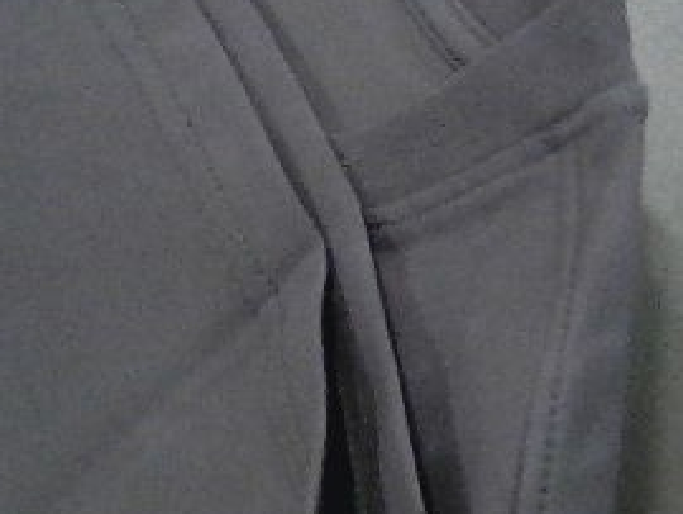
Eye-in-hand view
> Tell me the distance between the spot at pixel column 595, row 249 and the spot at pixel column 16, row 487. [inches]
5 inches.
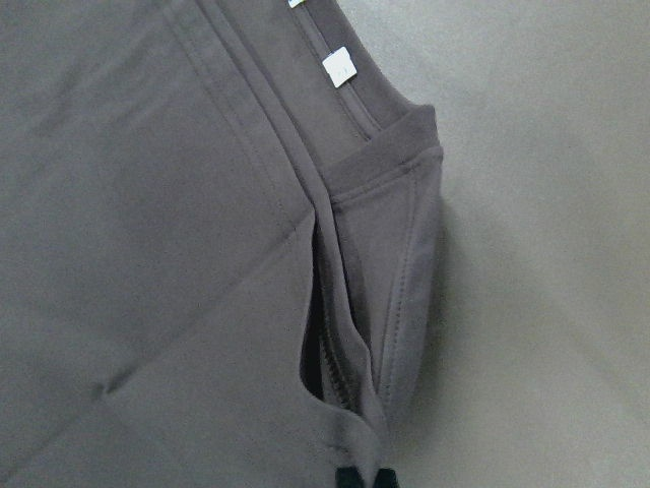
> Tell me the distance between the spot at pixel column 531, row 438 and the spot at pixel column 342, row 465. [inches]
4 inches.
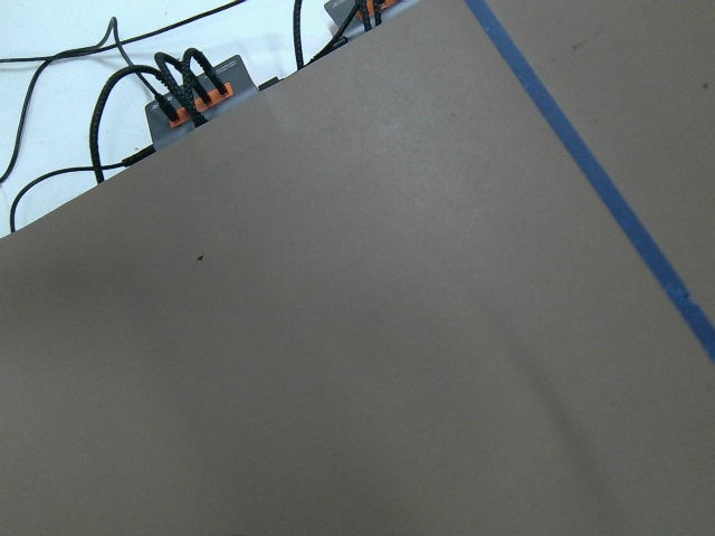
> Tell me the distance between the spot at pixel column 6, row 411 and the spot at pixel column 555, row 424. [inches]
12 inches.
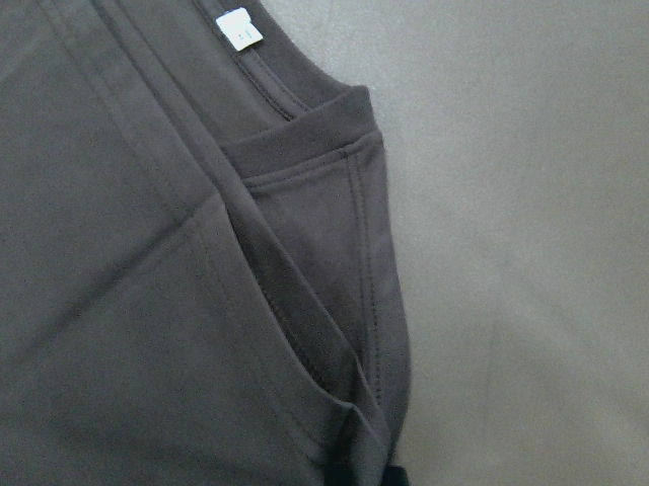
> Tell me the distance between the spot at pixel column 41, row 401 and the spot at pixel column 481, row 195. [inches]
7 inches.
